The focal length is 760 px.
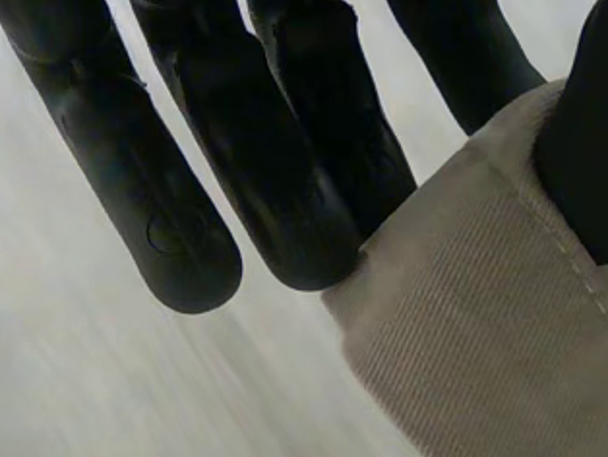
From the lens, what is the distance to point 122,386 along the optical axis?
2.303 ft

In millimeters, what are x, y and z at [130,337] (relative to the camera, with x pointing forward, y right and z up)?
(720, -159, -102)

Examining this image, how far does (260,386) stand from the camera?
2.365 ft

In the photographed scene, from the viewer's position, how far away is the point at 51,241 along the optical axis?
0.745 m

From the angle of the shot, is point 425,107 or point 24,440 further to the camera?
point 425,107

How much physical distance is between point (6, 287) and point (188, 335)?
167 mm

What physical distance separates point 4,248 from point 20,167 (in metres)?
0.084

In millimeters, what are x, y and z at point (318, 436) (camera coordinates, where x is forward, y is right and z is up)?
(709, 14, -197)

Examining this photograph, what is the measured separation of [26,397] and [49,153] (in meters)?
0.239

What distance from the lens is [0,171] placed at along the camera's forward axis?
764mm

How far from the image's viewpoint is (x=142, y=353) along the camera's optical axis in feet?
2.351

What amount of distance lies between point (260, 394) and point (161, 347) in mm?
101

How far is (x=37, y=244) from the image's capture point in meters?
0.741

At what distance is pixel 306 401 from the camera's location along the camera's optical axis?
721mm

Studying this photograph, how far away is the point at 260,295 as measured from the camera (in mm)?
756

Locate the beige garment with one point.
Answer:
[550,388]
